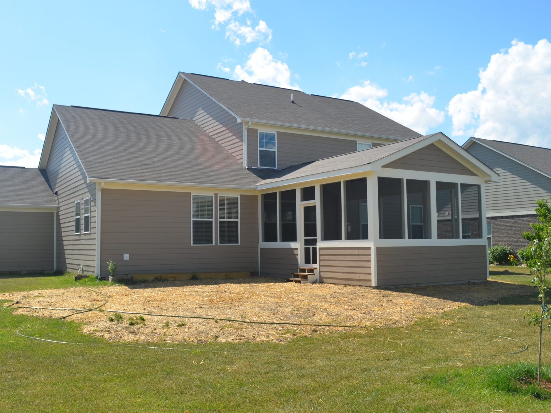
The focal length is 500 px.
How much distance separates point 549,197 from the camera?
72.7ft

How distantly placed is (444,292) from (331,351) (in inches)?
272

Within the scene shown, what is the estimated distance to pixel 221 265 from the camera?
52.8ft

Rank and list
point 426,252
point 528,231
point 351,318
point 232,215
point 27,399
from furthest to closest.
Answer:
point 528,231, point 232,215, point 426,252, point 351,318, point 27,399

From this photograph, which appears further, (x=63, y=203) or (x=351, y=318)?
(x=63, y=203)

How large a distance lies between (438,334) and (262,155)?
1154 centimetres

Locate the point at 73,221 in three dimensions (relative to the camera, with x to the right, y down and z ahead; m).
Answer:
(-7.01, 0.51, 17.21)

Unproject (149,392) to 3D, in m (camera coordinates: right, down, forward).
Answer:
(-1.18, 1.75, 4.68)

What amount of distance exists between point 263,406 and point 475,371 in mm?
2420

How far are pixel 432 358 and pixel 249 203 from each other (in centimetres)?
1109

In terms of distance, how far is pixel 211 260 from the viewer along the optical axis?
52.4 ft

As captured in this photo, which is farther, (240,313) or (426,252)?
(426,252)

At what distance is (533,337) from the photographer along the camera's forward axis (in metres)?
7.66

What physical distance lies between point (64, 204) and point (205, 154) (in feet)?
18.3

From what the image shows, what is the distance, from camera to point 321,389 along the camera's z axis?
4.92 m

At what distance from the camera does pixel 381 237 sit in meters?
18.8

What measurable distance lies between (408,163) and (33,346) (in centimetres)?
999

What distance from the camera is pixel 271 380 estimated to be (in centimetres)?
519

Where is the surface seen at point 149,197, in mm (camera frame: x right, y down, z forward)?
(-3772, -264, 15015)

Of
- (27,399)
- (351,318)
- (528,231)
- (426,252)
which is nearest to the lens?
(27,399)

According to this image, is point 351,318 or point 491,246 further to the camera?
point 491,246

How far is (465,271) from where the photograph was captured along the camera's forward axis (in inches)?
572

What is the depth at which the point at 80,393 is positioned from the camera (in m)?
4.59
